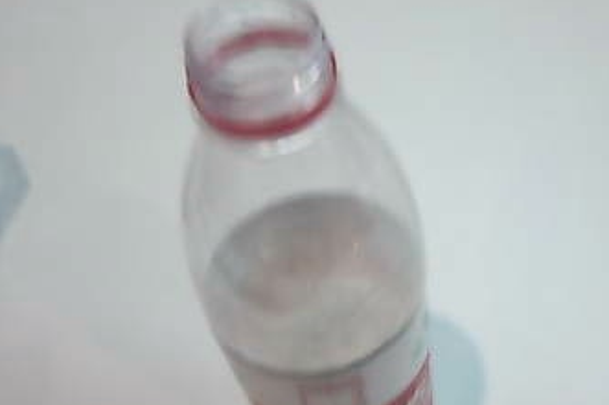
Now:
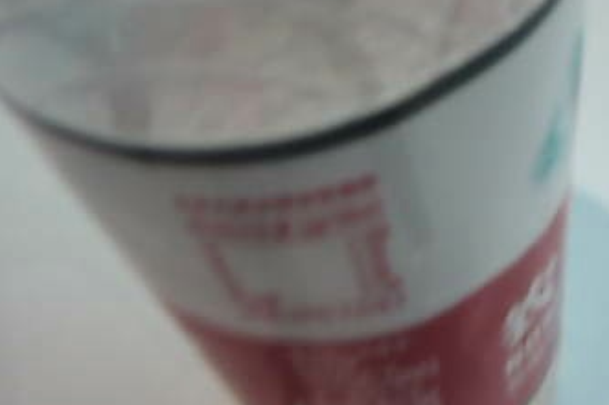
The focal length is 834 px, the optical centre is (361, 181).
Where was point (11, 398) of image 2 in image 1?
out of view
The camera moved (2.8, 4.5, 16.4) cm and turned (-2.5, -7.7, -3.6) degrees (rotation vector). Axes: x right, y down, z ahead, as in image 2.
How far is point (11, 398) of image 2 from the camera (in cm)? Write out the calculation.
Match in image 1: out of view, so can't triangulate
Estimated depth ~ 20.3 cm
